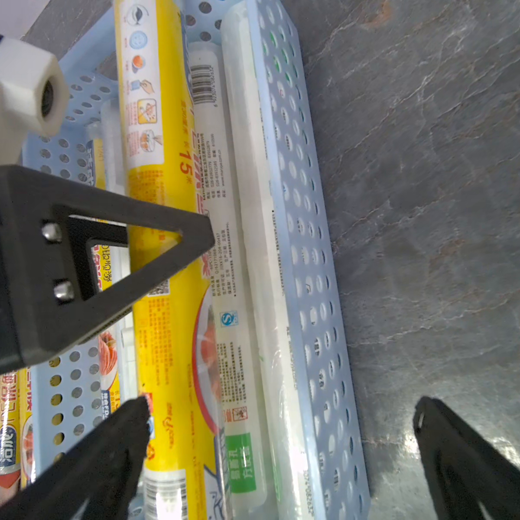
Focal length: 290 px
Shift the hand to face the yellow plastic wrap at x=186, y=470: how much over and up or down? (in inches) left 1.6 and down 1.9
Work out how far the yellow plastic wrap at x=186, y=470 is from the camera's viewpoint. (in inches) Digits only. 5.0
